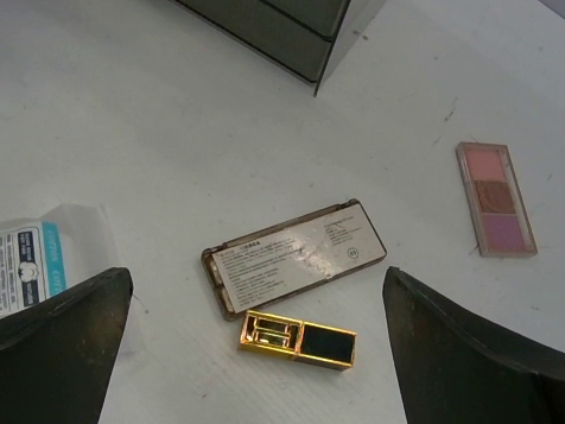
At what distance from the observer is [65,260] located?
278 millimetres

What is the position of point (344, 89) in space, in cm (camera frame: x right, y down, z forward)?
(5.6, -11.0, 42.4)

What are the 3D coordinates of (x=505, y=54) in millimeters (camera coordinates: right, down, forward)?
(230, -163, 486)

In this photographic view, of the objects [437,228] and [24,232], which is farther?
[437,228]

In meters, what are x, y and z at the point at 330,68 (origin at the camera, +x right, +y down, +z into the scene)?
(0.042, -0.125, 0.411)

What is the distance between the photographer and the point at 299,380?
11.89 inches

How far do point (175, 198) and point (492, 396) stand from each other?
294mm

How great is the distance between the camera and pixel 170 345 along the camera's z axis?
0.297m

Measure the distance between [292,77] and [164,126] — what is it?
0.408 feet

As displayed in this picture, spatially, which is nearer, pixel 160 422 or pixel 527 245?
pixel 160 422

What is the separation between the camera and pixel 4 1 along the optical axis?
0.398 meters

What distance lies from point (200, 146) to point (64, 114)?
0.351ft

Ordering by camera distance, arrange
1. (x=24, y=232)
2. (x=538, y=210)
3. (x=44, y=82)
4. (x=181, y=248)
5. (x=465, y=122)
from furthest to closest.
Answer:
(x=465, y=122)
(x=538, y=210)
(x=44, y=82)
(x=181, y=248)
(x=24, y=232)

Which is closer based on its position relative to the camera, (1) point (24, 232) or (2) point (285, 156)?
(1) point (24, 232)

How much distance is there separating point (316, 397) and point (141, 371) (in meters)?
0.113

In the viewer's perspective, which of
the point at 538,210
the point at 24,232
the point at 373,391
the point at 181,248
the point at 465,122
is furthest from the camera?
the point at 465,122

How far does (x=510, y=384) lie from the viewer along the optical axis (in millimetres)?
71

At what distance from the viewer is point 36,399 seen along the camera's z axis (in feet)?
0.297

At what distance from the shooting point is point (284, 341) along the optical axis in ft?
0.957

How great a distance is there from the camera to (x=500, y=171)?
404 millimetres

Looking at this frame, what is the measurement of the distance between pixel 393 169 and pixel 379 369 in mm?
166

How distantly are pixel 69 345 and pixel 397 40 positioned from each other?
1.450 ft

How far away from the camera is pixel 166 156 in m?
0.360
